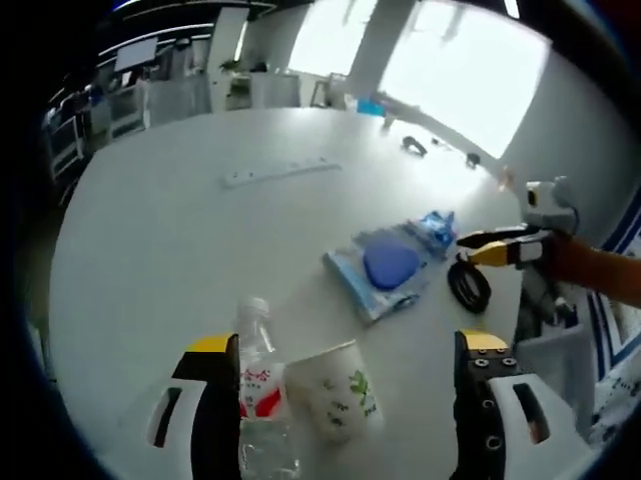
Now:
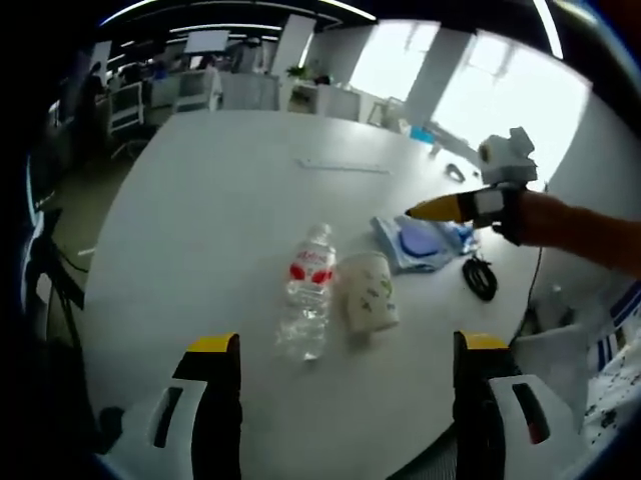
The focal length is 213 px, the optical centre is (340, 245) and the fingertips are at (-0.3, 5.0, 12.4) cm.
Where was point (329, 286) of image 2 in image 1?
[281, 406]
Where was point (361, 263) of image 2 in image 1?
[316, 369]
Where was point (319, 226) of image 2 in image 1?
[254, 310]
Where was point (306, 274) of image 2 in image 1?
[249, 408]
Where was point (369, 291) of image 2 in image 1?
[335, 404]
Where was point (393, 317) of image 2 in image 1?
[372, 424]
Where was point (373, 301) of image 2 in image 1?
[343, 415]
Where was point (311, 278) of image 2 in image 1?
[256, 411]
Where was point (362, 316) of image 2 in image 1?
[333, 430]
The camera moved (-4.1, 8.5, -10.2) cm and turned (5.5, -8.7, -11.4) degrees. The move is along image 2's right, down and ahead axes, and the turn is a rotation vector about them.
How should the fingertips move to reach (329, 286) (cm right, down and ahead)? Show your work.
In image 1: (281, 406)
Lens distortion: too large to triangulate
Depth ~ 21.7 cm
Right of the camera = (x - centre x) * depth / focal length = (329 - 340) * 21.7 / 213 = -1.1 cm
Down from the camera = (y - centre y) * depth / focal length = (286 - 245) * 21.7 / 213 = 4.2 cm
Offset = (right, down, depth) - fingertips = (-1.1, 4.2, 21.7) - (-0.3, 5.0, 12.4) = (-0.8, -0.8, 9.3) cm
Between the fingers? no
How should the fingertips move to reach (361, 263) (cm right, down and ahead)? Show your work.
In image 1: (316, 369)
Lens distortion: too large to triangulate
Depth ~ 23.8 cm
Right of the camera = (x - centre x) * depth / focal length = (361 - 340) * 23.8 / 213 = 2.3 cm
Down from the camera = (y - centre y) * depth / focal length = (263 - 245) * 23.8 / 213 = 2.0 cm
Offset = (right, down, depth) - fingertips = (2.3, 2.0, 23.8) - (-0.3, 5.0, 12.4) = (2.6, -3.0, 11.4) cm
Between the fingers? no
